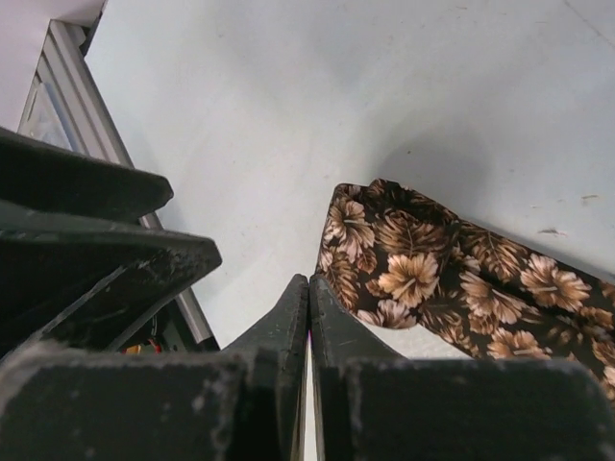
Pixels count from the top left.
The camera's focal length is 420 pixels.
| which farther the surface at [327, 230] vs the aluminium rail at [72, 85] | The aluminium rail at [72, 85] |
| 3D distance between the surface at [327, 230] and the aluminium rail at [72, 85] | 0.365 m |
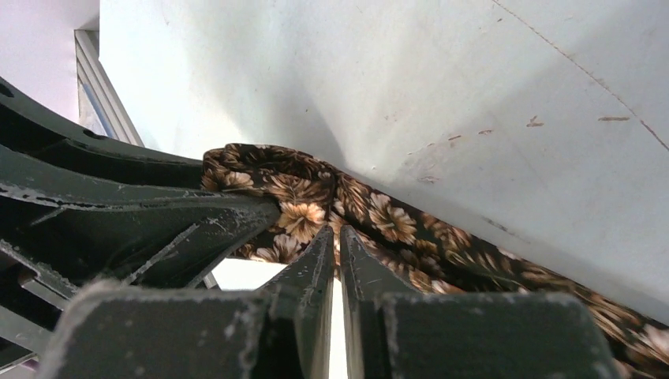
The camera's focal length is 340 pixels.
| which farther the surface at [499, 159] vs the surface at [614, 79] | The surface at [499, 159] |
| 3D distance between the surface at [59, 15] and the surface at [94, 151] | 0.397 m |
